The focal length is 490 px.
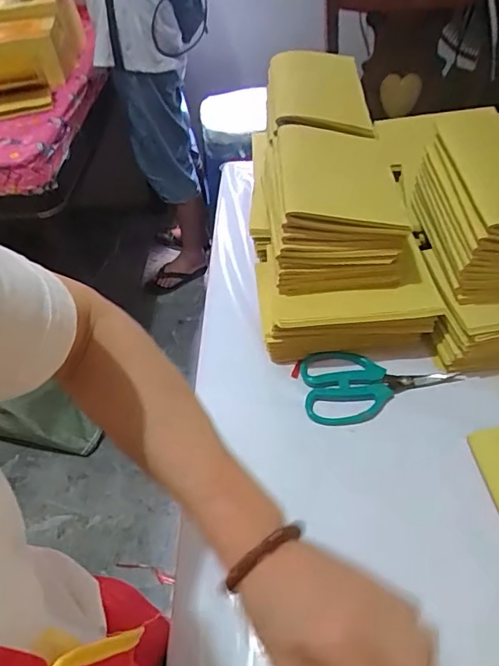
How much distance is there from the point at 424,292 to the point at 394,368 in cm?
8.2

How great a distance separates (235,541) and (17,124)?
123.3 cm

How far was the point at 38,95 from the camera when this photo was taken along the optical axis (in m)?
1.236

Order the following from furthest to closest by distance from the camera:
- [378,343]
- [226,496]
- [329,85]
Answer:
[329,85] > [378,343] > [226,496]

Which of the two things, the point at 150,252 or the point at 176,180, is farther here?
the point at 150,252

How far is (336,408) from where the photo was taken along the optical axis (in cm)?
47.1

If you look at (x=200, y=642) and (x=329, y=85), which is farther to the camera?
(x=329, y=85)

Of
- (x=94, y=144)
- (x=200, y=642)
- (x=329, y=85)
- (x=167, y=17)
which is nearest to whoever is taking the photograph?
(x=200, y=642)

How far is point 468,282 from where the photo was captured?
0.449 m

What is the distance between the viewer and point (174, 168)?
1668 millimetres

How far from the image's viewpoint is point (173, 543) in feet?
4.171

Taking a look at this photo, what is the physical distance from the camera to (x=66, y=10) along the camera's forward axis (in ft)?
4.849

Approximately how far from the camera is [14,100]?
4.006 feet

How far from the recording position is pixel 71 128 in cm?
126.9

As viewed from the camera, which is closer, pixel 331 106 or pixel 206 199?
pixel 331 106

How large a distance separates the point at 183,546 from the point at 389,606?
0.172 meters

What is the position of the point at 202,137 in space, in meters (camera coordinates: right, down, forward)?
(-0.164, -0.683, 1.706)

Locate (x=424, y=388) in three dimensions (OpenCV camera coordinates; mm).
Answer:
(175, 56, 487)

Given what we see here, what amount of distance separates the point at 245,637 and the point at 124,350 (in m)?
0.224

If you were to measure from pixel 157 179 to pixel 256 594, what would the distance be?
5.336 feet

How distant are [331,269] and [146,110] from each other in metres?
1.173

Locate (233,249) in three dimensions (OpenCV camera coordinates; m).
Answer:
(-0.021, -0.107, 0.628)

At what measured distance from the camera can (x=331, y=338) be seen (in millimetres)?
489
